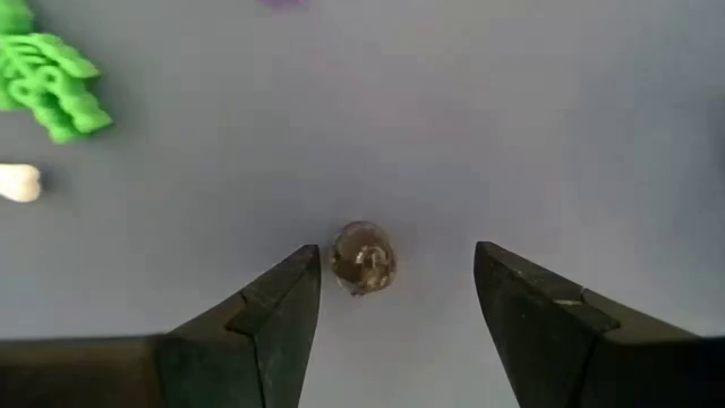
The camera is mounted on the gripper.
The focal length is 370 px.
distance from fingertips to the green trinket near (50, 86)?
Around 9.5 cm to the green trinket near (50, 86).
